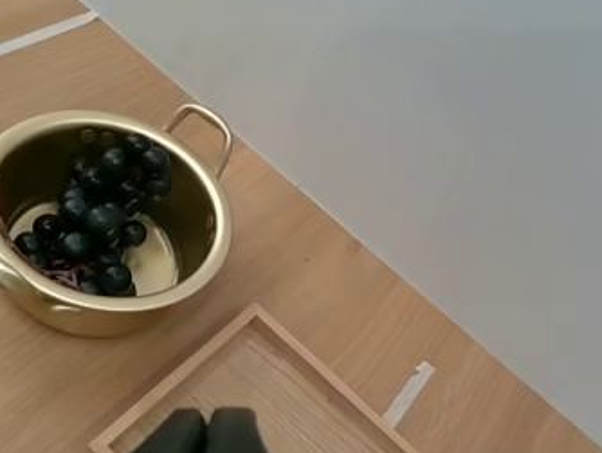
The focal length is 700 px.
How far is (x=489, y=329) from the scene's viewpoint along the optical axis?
58.9cm

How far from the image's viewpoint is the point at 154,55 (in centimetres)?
66.3

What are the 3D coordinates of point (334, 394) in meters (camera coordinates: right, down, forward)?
(0.023, 0.119, 0.491)

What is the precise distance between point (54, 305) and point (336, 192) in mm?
282

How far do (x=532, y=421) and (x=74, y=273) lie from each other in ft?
1.241

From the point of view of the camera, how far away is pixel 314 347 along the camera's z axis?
0.531 meters

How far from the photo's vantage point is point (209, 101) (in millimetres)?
649

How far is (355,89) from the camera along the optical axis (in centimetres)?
55.5

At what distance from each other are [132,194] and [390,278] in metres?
0.238

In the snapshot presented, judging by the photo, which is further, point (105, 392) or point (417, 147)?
point (417, 147)

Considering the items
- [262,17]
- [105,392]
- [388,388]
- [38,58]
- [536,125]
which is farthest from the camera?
[38,58]

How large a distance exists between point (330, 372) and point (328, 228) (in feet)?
0.534

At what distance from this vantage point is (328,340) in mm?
541

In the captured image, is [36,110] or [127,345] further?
[36,110]

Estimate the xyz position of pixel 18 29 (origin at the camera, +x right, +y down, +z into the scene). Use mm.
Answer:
(-254, -177, 627)

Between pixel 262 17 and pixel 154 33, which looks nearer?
pixel 262 17

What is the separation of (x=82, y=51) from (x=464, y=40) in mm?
350

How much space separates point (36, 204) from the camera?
50.5cm

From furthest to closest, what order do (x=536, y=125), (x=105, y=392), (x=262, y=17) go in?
(x=262, y=17) > (x=536, y=125) > (x=105, y=392)

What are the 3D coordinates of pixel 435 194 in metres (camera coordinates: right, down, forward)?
(0.106, -0.026, 0.558)

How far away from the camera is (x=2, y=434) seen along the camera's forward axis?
1.323ft

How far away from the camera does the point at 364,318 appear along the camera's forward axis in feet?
1.869

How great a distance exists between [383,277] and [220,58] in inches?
9.37
